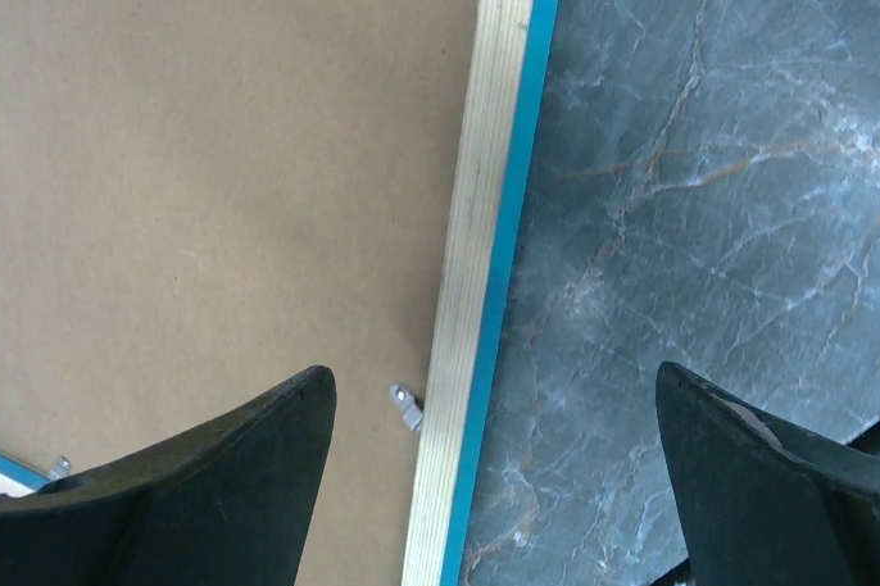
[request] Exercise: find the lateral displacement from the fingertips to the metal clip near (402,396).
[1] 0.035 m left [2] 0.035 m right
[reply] 1
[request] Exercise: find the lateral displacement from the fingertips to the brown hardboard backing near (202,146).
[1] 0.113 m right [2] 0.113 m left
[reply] 2
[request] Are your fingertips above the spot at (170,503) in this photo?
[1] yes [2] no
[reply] 1
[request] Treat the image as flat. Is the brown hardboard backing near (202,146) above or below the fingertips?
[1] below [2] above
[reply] 2
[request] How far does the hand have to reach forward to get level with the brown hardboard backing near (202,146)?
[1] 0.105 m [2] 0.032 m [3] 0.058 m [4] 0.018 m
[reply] 1
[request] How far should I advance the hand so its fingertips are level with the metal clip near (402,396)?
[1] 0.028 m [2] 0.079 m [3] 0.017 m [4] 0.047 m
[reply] 1
